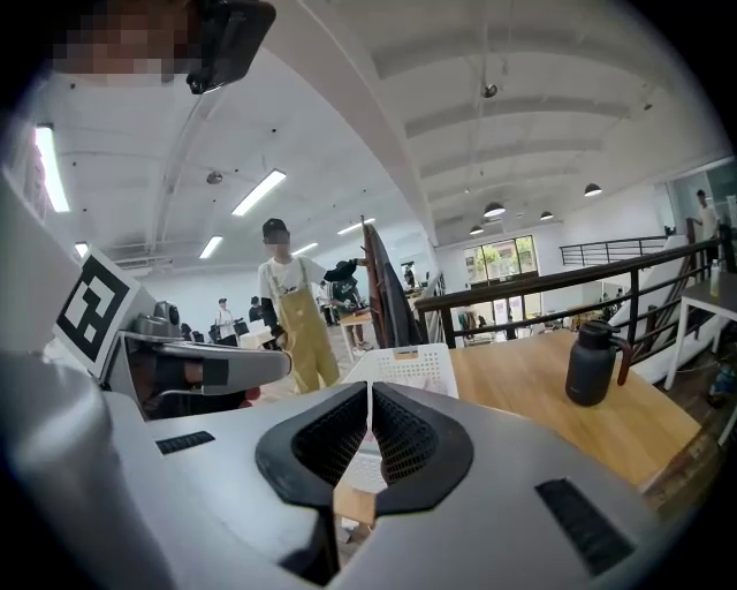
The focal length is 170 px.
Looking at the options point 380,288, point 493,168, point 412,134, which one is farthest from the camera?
point 493,168

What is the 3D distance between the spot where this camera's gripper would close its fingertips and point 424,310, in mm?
938

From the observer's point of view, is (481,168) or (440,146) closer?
(440,146)

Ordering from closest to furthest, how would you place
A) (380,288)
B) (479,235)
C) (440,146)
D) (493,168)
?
(380,288) < (440,146) < (493,168) < (479,235)

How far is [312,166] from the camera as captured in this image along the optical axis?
276.2cm

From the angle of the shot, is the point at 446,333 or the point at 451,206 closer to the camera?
the point at 446,333

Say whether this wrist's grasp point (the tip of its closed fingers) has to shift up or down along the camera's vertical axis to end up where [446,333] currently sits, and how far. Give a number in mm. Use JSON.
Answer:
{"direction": "down", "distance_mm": 187}

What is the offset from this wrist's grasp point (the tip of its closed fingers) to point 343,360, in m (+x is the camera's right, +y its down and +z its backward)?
(-0.466, 1.088, -2.691)

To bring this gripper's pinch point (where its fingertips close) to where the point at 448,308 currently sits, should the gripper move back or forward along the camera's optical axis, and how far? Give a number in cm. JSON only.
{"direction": "forward", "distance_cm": 82.1}

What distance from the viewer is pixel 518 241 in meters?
5.27

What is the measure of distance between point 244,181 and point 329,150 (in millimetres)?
1659

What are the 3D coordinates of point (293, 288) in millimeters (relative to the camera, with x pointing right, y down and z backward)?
(-589, -30, -1232)

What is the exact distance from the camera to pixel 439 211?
18.520 ft

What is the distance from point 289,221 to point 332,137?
3.08 meters

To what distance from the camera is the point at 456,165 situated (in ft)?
11.04

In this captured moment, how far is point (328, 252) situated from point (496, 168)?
223.27 inches

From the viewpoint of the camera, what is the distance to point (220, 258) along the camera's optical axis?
173.30 inches

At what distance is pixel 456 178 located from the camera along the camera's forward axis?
3840mm

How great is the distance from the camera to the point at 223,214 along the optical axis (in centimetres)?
308.1

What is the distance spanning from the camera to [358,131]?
84.8 cm

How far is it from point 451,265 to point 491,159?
12.388 ft

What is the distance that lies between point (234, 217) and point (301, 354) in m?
4.19

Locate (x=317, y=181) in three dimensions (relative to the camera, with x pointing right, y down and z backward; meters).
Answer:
(-1.174, -2.397, -3.275)

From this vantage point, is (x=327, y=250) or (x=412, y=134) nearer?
(x=412, y=134)

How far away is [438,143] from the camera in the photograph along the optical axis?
266.3 centimetres

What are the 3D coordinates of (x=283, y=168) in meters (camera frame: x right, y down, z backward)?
(-1.590, -2.242, -2.547)

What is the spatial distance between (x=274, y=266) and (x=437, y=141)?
367.1cm
